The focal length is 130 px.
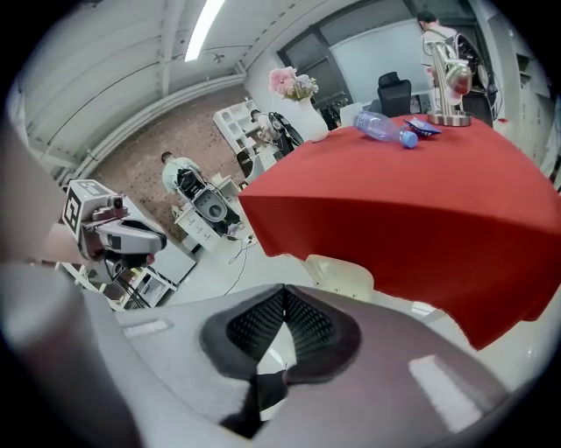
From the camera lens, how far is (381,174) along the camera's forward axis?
0.172 meters

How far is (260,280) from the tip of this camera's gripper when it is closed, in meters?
1.205

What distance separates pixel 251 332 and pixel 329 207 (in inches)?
7.64

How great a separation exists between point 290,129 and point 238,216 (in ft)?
6.039

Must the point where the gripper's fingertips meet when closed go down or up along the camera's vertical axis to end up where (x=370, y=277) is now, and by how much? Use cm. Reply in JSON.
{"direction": "down", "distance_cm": 7.3}

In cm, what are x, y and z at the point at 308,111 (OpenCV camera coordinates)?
(11.5, -49.1, 49.3)

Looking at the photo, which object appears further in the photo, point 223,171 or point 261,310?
point 223,171

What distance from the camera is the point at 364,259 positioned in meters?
0.231

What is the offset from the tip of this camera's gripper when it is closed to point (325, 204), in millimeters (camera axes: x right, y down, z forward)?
(76, -79, 103)

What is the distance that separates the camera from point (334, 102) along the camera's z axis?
2068mm

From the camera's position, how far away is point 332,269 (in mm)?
339

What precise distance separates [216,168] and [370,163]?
114.99 inches

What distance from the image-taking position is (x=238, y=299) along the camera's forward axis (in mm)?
72

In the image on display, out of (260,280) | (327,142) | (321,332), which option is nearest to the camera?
(321,332)

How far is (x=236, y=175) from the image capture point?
9.088ft

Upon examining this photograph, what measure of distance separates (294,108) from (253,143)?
1195mm

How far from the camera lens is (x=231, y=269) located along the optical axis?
57.27 inches

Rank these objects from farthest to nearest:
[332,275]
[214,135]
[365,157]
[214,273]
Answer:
[214,135]
[214,273]
[332,275]
[365,157]

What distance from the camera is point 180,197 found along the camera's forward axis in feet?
6.906

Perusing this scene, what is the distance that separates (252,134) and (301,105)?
2.807 meters

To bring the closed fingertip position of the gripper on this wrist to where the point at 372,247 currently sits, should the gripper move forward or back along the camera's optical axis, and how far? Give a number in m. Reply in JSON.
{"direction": "forward", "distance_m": 0.089}

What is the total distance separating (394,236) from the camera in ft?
0.495

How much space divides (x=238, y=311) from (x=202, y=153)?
3.040m

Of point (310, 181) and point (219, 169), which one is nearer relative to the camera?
point (310, 181)

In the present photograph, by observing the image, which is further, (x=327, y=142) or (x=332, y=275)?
(x=327, y=142)

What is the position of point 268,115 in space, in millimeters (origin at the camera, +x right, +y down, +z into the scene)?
(-268, -1897, 2009)

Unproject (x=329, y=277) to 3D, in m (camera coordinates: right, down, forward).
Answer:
(0.150, 0.190, 0.403)
